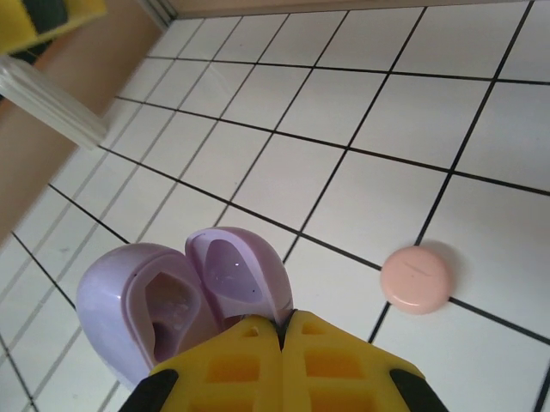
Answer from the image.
Say the depth of the open lilac case near (185, 296). Use centimetres. Reply in plain English.
Answer: 8.8cm, roughly.
What's the distance to point (351, 187) from the camera position? Use centimetres. Reply in plain English.
Answer: About 32.0cm.
Given point (524, 16) and point (293, 356), return the one closer to the camera. Reply in plain English.
Answer: Point (293, 356) is closest.
Estimate the distance between the camera and point (376, 100). Use centimetres. Reply in plain English.
Answer: Roughly 35.2cm.
Which of point (393, 60) and point (160, 155) is the camera farther from? Reply in plain English.
Answer: Farther: point (160, 155)
How far off is point (284, 63) from whoever took this picture? Use centimetres. Reply in plain English.
Answer: Around 45.1cm.
need distance point (393, 60) to the open lilac case near (185, 296)
Use centimetres. Reply in plain English.
Answer: Close to 36.7cm.
